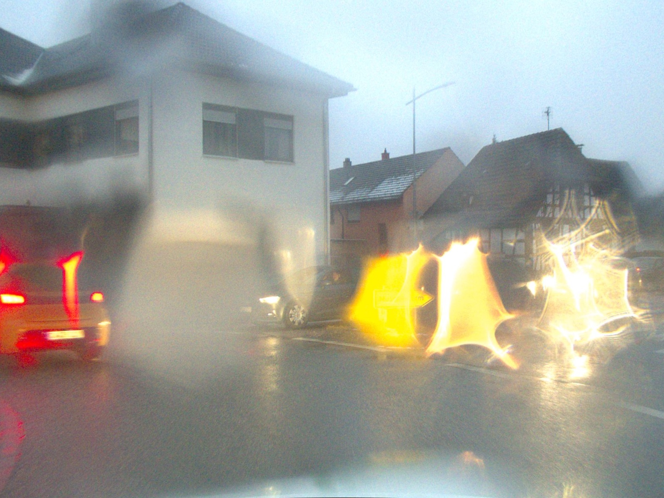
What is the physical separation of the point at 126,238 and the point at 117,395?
14.2 m

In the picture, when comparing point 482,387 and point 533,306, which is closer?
point 482,387

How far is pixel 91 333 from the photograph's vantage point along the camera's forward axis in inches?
369

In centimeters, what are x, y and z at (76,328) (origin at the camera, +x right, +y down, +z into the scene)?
(-351, 104, 923)

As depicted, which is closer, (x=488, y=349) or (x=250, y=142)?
(x=488, y=349)

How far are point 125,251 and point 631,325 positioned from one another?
1461 cm

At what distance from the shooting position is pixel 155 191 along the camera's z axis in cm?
2148

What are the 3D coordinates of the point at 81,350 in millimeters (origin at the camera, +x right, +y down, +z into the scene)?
(-3432, 1322, 9217)

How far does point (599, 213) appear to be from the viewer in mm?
40105

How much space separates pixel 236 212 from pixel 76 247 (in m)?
5.44

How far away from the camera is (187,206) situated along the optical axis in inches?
869

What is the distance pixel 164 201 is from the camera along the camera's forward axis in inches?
848

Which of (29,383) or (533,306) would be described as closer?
(29,383)

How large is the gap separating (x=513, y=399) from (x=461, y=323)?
574 cm

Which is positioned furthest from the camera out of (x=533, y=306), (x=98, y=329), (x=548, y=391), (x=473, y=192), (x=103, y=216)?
(x=473, y=192)

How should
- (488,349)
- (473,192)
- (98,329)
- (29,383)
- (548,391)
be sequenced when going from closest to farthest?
(548,391) < (29,383) < (98,329) < (488,349) < (473,192)

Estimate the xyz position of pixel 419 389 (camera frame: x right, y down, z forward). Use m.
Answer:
(1.03, 1.58, 7.89)

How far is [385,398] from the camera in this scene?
24.0 ft

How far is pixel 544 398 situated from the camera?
295 inches

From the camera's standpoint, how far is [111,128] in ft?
75.1

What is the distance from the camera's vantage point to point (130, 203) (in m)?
22.3

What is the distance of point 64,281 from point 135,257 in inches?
475

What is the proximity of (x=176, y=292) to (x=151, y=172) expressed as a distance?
3.78m
